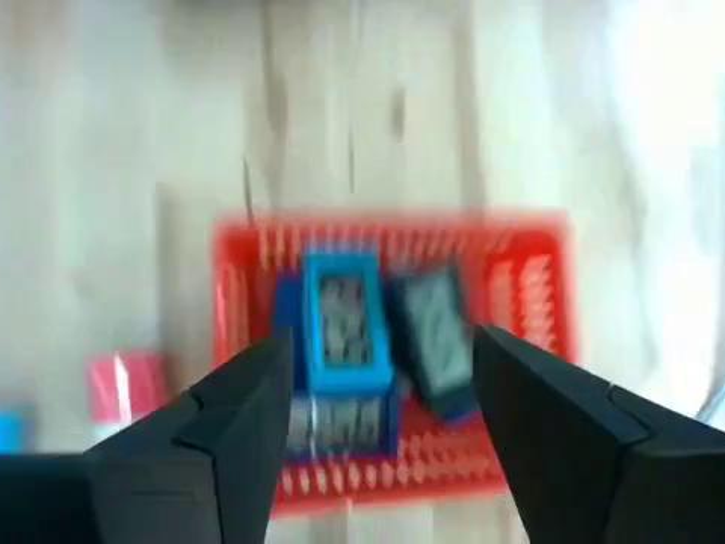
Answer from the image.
**Question:** distance left right from fingers to the blue clip near 348,336? Reply in plain English.
**Answer:** Something like 1.0 cm to the left.

**Question:** I'm teleoperating. How do I nudge the gripper in its own frame to get to the dark clip near 437,355? Reply in plain English.
**Answer:** I'd say 2.8 cm to the right, 5.4 cm down and 8.9 cm forward.

**Question:** Suppose you drive the end effector forward by 20 cm. Would you still come up short of the blue clip near 348,336?
**Answer:** No.

